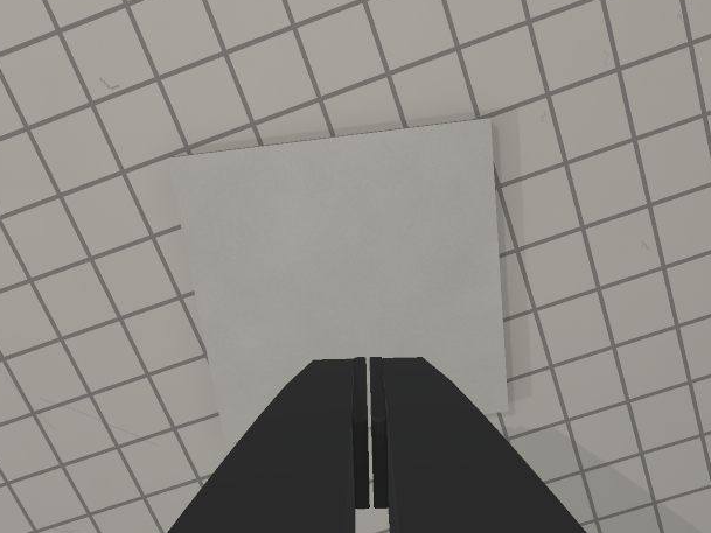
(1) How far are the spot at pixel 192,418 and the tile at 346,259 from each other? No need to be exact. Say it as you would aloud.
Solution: Three inches.
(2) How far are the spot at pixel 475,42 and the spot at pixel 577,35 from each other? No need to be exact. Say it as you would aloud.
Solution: One inch.
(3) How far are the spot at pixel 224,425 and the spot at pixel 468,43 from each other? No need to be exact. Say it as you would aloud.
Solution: Five inches.
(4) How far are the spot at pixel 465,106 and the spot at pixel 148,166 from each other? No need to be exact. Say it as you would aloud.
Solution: Four inches.
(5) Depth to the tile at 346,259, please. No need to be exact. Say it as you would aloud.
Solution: Seven inches.
